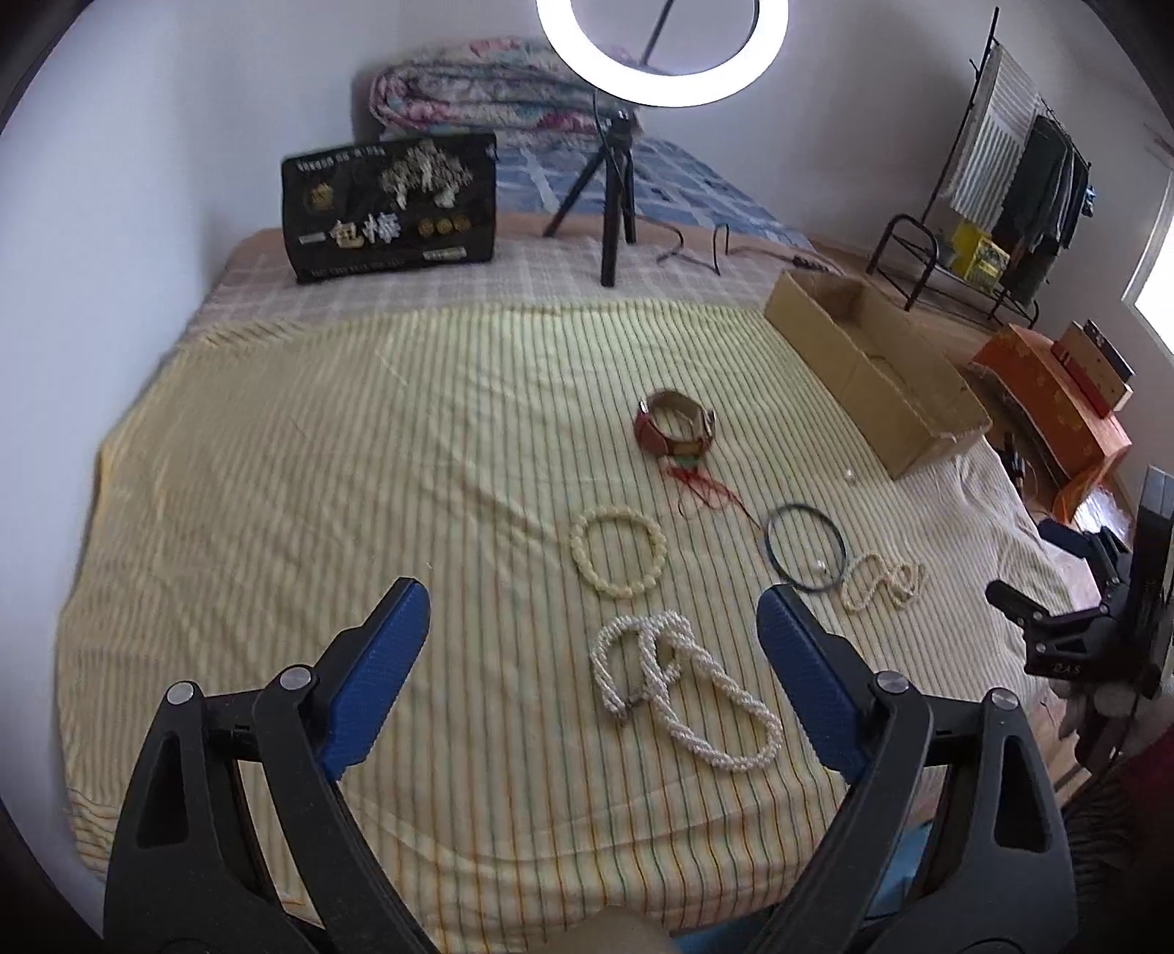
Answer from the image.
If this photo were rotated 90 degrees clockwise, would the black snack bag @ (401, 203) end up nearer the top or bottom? top
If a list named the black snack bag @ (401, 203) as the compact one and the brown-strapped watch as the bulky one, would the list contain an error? yes
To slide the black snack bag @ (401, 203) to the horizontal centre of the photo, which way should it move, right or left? right
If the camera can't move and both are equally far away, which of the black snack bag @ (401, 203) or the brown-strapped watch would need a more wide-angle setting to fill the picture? the black snack bag
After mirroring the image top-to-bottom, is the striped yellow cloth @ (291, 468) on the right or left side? left
